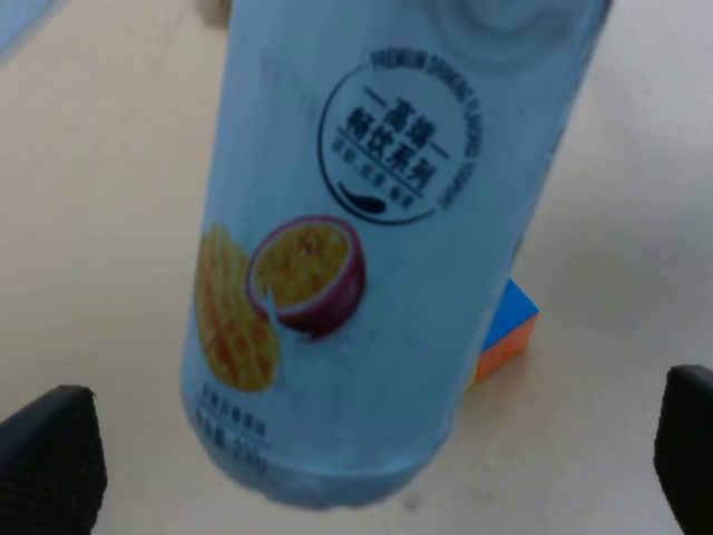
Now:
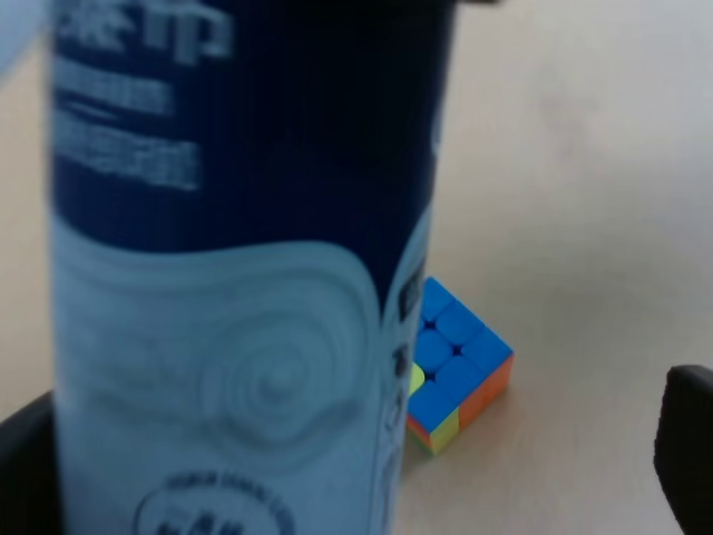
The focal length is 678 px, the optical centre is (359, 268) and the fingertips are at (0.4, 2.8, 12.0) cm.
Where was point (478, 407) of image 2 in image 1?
[495, 363]
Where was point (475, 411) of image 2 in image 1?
[492, 367]
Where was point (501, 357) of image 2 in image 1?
[526, 315]
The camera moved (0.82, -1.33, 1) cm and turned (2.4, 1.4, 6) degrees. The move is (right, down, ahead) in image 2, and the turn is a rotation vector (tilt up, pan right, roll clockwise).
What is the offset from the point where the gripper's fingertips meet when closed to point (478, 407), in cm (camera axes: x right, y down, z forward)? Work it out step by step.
Match in image 1: (495, 363)
Lens distortion: small
Without the rotation = (495, 363) rotated by (-2.4, -1.4, -6) degrees = (489, 378)
Parallax in y = 378 - 407 = -29 px
Pixels from centre = 378 - 268 = 110 px
Depth = (focal length * move down - pixels from centre * move ahead) / parallax = (678 * (-1.33) - 110 * 1) / (-29) = (-901.74 - 110) / (-29) = -1011.74 / (-29) = 34.9 cm
Right of the camera = (x - centre x) * depth / focal length = (478 - 359) * 34.9 / 678 = 6.1 cm
Down from the camera = (y - centre y) * depth / focal length = (407 - 268) * 34.9 / 678 = 7.2 cm
Offset = (right, down, depth) - fingertips = (6.1, 7.2, 34.9) - (0.4, 2.8, 12.0) = (5.7, 4.4, 22.9) cm
Would closing now pinch that exact spot? no
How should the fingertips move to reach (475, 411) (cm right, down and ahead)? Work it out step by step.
Match in image 1: (492, 367)
Lens distortion: small
Without the rotation = (492, 367) rotated by (-2.4, -1.4, -6) degrees = (487, 382)
Parallax in y = 382 - 411 = -29 px
Pixels from centre = 382 - 268 = 114 px
Depth = (focal length * move down - pixels from centre * move ahead) / parallax = (678 * (-1.33) - 114 * 1) / (-29) = (-901.74 - 114) / (-29) = -1015.74 / (-29) = 35.0 cm
Right of the camera = (x - centre x) * depth / focal length = (475 - 359) * 35.0 / 678 = 6.0 cm
Down from the camera = (y - centre y) * depth / focal length = (411 - 268) * 35.0 / 678 = 7.4 cm
Offset = (right, down, depth) - fingertips = (6.0, 7.4, 35.0) - (0.4, 2.8, 12.0) = (5.6, 4.6, 23.0) cm
Would closing now pinch that exact spot? no
